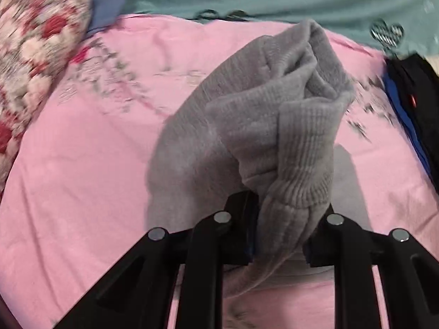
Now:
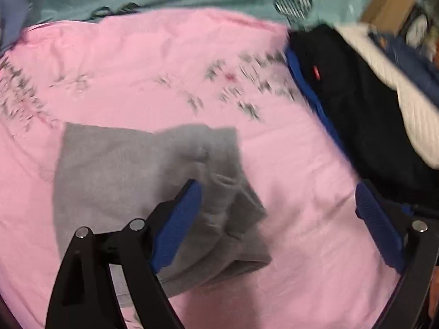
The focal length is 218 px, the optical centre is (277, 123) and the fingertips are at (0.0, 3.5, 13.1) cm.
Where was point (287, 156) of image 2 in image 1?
[388, 174]
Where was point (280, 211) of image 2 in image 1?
[380, 222]
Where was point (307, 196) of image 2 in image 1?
[402, 211]
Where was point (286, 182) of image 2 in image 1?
[386, 198]
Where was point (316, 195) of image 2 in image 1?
[409, 211]
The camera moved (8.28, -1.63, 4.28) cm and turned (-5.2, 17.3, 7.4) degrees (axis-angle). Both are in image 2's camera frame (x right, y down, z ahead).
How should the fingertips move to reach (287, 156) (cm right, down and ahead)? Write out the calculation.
Match in image 1: (388, 174)
Lens distortion: too large to triangulate
Depth ≈ 39.7 cm
Right of the camera = (x - centre x) × depth / focal length = (287 - 277) × 39.7 / 218 = 1.8 cm
Down from the camera = (y - centre y) × depth / focal length = (156 - 123) × 39.7 / 218 = 6.0 cm
Offset = (right, down, depth) - fingertips = (1.8, 6.0, 39.7) - (0.0, 3.5, 13.1) = (1.8, 2.5, 26.6) cm
Would closing now pinch that exact spot? no
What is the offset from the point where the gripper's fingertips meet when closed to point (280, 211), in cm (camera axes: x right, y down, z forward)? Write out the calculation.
Match in image 1: (380, 222)
Lens distortion: too large to triangulate
Depth ≈ 32.2 cm
Right of the camera ≈ 0.4 cm
Down from the camera ≈ 13.8 cm
Offset = (right, down, depth) - fingertips = (0.4, 13.8, 32.2) - (0.0, 3.5, 13.1) = (0.4, 10.3, 19.1) cm
Would closing now pinch that exact spot? no
